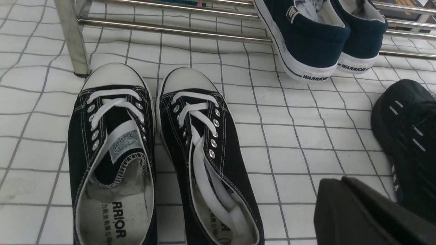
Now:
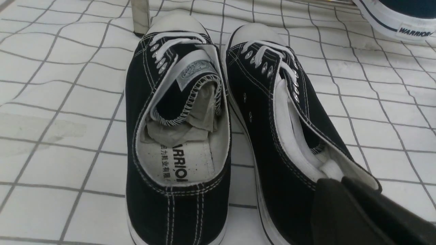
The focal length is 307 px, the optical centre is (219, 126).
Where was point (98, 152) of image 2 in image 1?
[48, 206]
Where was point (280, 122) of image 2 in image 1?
[196, 181]
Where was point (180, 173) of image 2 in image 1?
[118, 224]
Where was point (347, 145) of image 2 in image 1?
[262, 175]
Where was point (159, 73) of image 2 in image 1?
[93, 150]
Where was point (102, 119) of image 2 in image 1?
[50, 172]
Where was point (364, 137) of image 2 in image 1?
[277, 164]
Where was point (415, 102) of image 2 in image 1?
[324, 124]
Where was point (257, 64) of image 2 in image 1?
[180, 125]
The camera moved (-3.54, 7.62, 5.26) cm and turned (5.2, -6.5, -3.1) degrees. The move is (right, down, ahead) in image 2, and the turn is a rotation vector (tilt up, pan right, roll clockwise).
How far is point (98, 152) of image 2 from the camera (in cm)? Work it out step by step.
In image 1: (48, 206)
Lens distortion: small
With the camera's turn undone = (48, 206) rotated by (-5.2, 6.5, 3.1) degrees = (83, 223)
Disparity in y = 223 - 152 = 71 px
Pixels from centre = 223 - 126 = 97 px
Depth = (focal length * move down - pixels from centre * move ahead) / disparity = (307 * 7.62 - 97 * 5.26) / 71 = (2339.34 - 510.22) / 71 = 1829.12 / 71 = 25.8 cm
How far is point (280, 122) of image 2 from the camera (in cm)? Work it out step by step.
In image 1: (196, 181)
Lens distortion: small
With the camera's turn undone = (196, 181) rotated by (-5.2, 6.5, 3.1) degrees = (227, 210)
Disparity in y = 210 - 122 = 88 px
Pixels from centre = 210 - 126 = 84 px
Depth = (focal length * move down - pixels from centre * move ahead) / disparity = (307 * 7.62 - 84 * 5.26) / 88 = (2339.34 - 441.84) / 88 = 1897.5 / 88 = 21.6 cm
